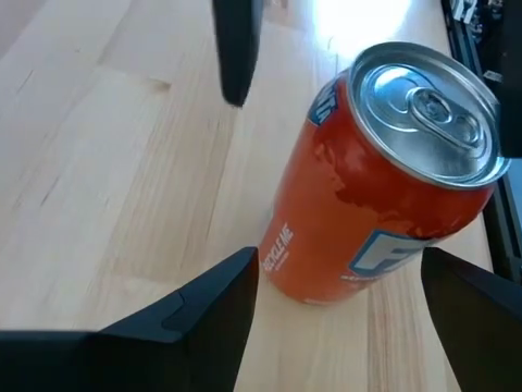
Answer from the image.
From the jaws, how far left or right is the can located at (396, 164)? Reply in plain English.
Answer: 0.014 m right, approximately.
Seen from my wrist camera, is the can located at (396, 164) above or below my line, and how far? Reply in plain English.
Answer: Shift 0.032 m up to line up.
